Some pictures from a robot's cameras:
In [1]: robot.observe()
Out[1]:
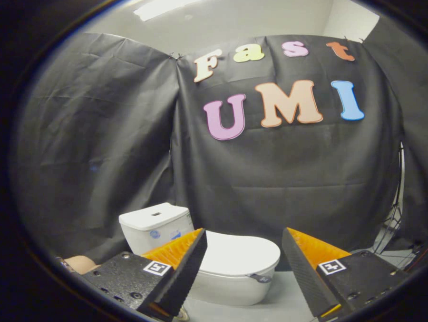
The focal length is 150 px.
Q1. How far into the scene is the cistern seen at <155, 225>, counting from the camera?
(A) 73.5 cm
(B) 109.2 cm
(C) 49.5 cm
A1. C

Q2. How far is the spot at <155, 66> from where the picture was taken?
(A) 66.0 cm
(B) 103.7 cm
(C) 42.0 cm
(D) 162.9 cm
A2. B

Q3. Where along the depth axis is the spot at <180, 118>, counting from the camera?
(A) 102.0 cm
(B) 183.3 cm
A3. A

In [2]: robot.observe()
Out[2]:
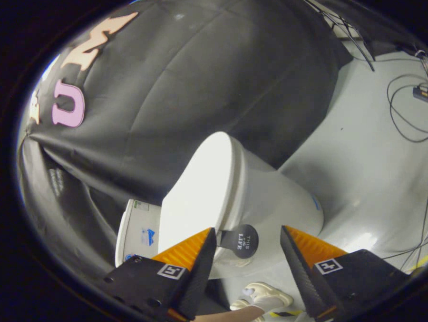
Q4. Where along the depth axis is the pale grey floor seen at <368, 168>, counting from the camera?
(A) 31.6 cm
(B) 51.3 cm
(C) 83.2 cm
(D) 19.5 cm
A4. D

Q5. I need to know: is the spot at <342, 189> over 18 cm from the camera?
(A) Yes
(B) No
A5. A

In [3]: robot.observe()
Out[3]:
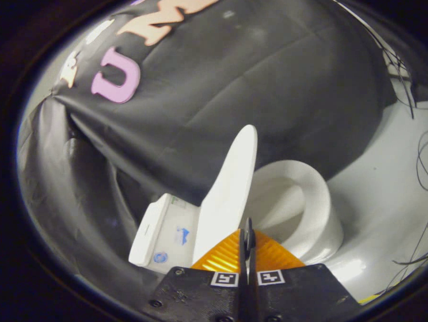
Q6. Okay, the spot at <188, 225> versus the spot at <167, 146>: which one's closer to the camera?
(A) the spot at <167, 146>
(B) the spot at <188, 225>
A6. B

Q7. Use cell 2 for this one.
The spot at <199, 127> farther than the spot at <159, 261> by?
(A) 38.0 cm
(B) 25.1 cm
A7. A

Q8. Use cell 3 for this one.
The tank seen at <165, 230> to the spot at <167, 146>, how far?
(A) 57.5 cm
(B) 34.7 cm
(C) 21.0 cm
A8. B

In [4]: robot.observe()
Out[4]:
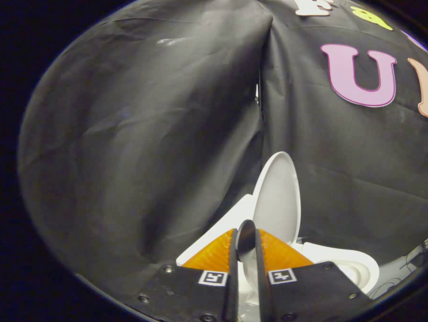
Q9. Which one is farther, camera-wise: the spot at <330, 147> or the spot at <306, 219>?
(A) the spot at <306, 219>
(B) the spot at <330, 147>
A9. A

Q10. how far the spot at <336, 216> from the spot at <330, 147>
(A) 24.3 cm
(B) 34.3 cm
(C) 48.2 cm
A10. B

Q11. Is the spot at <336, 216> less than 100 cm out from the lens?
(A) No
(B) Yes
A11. B

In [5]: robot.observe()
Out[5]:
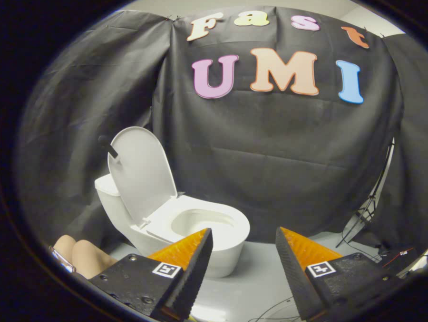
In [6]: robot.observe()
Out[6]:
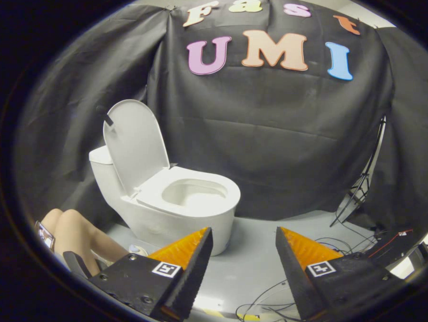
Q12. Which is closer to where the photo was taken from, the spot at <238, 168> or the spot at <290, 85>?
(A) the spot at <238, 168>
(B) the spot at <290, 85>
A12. B

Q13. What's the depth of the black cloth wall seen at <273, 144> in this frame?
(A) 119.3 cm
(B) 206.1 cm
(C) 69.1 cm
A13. C

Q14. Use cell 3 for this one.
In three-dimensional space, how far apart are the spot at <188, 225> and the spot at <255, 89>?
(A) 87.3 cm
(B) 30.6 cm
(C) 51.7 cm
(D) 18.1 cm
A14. C

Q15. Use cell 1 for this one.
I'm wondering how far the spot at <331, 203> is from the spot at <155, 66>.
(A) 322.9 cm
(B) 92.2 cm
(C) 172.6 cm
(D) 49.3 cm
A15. C

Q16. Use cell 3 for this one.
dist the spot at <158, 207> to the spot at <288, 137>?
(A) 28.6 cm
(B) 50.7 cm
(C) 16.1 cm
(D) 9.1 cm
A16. B

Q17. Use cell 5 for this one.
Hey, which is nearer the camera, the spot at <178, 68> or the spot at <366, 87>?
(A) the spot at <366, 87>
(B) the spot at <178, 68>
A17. A

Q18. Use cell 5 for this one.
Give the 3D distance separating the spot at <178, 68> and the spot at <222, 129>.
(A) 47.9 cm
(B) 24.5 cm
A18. A

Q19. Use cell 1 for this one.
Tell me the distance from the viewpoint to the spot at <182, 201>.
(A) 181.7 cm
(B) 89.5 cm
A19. B

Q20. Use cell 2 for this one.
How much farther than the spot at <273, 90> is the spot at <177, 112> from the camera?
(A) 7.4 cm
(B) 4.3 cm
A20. A

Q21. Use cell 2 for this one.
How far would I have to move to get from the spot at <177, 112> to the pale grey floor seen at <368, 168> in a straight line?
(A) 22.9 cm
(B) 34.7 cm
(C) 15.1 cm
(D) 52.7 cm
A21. D

